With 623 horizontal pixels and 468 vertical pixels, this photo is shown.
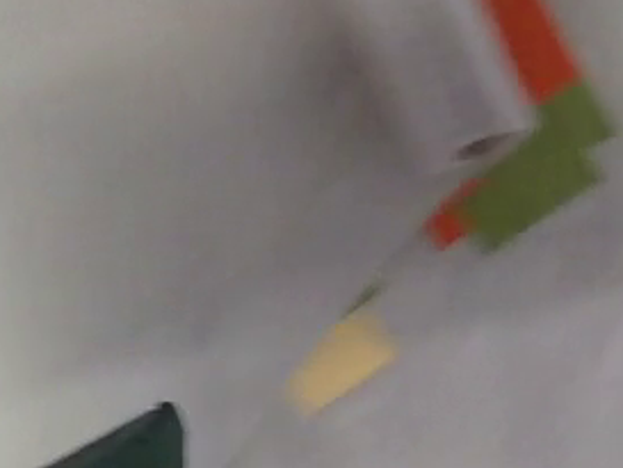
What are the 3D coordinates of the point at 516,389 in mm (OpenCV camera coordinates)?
(45, 34, 191)

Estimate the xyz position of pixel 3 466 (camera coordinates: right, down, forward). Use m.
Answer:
(-0.061, 0.047, 0.185)

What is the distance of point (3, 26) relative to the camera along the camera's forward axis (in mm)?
156

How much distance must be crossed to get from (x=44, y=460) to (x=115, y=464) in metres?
0.068

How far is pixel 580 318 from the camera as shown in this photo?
187mm

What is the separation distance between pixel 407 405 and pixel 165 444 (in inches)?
2.43

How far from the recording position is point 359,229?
17.3cm

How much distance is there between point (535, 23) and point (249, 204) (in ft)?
0.205

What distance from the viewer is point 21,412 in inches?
7.12

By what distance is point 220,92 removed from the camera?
0.532ft

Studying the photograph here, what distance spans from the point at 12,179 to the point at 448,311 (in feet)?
0.280

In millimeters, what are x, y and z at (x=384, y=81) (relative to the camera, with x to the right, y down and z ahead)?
(13, -27, 164)

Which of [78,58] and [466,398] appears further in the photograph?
[466,398]

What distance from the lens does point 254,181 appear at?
6.59 inches

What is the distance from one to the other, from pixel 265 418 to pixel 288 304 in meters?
0.027

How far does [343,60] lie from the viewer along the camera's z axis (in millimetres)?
162

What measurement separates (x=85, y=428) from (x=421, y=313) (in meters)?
0.071

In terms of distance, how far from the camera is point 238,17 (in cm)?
15.9

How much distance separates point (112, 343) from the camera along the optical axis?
17.7 cm

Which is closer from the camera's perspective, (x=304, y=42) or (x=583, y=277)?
(x=304, y=42)

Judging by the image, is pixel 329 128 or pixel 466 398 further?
pixel 466 398
